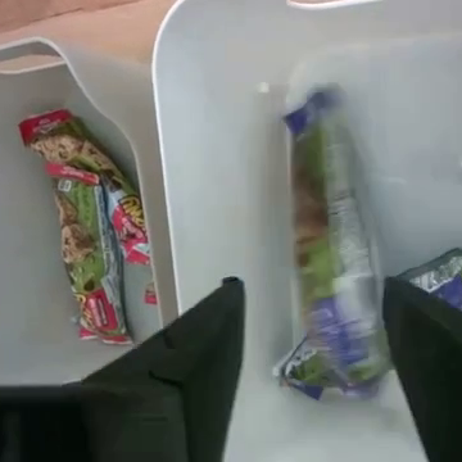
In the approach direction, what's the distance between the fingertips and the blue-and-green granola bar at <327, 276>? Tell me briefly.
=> The blue-and-green granola bar at <327, 276>: 6.7 cm.
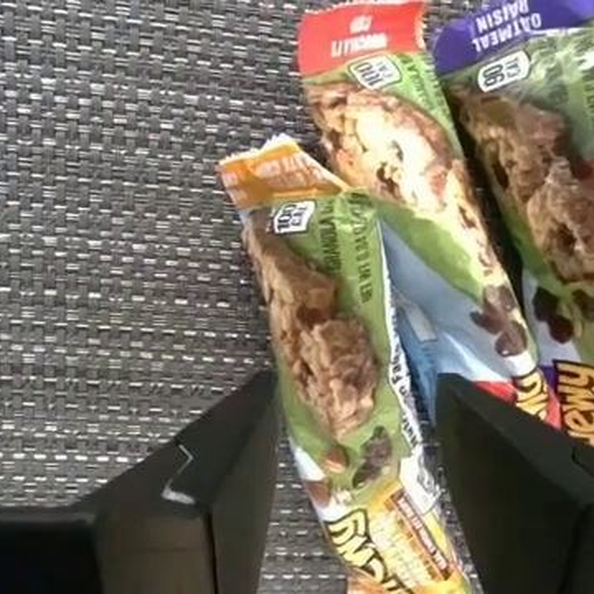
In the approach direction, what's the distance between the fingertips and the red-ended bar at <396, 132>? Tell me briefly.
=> The red-ended bar at <396, 132>: 1.7 cm.
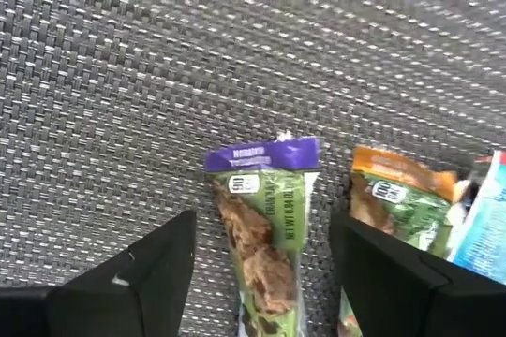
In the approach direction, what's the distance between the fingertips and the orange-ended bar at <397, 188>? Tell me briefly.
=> The orange-ended bar at <397, 188>: 1.2 cm.
